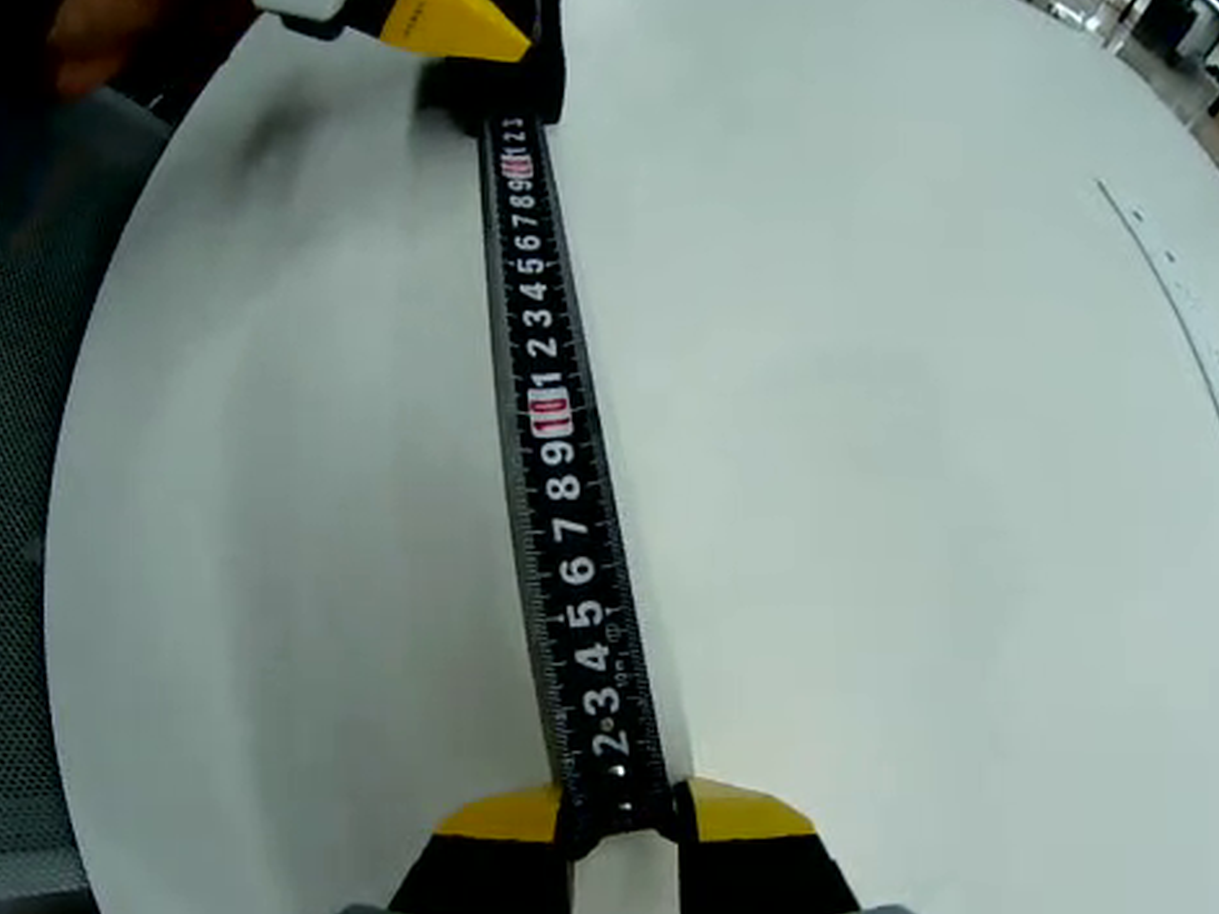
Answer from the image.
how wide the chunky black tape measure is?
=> roughly 0.022 m
